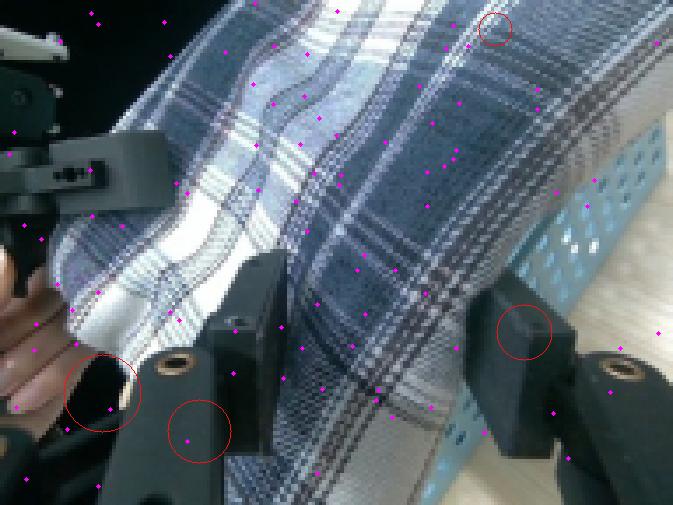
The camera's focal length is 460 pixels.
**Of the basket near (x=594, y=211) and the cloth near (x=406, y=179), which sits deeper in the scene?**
The basket

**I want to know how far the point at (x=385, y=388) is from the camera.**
About 76 millimetres

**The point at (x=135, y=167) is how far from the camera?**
About 142 millimetres

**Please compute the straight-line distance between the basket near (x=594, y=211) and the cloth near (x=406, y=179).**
About 179 millimetres

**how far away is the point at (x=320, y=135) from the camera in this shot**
About 99 millimetres

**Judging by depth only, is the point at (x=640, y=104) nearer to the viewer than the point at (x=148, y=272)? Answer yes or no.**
Yes

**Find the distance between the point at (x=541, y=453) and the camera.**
About 72 millimetres

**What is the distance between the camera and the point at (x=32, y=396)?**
About 200 millimetres

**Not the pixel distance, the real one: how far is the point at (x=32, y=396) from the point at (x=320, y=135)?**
About 189 millimetres

